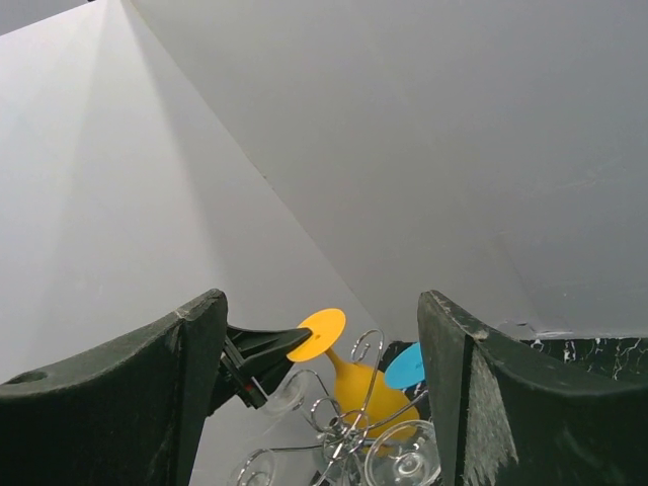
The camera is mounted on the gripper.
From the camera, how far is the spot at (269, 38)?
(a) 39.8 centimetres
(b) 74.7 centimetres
b
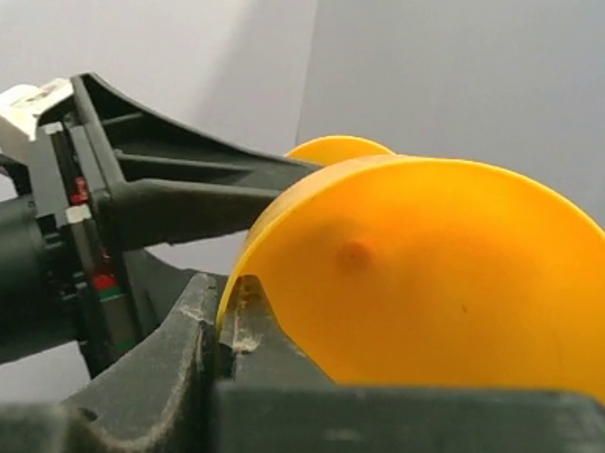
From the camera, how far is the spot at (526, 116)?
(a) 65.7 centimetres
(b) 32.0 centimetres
a
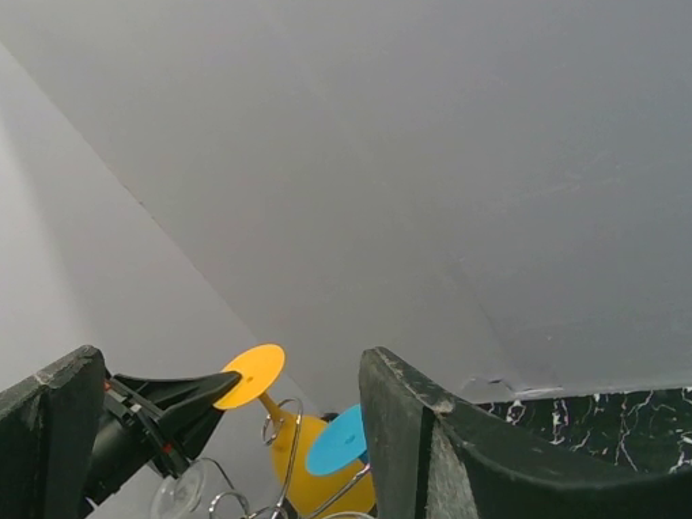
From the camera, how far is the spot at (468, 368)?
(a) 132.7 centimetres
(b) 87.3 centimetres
b
